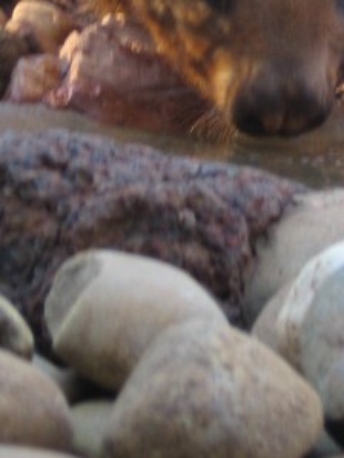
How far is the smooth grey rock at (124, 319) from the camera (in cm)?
224.4
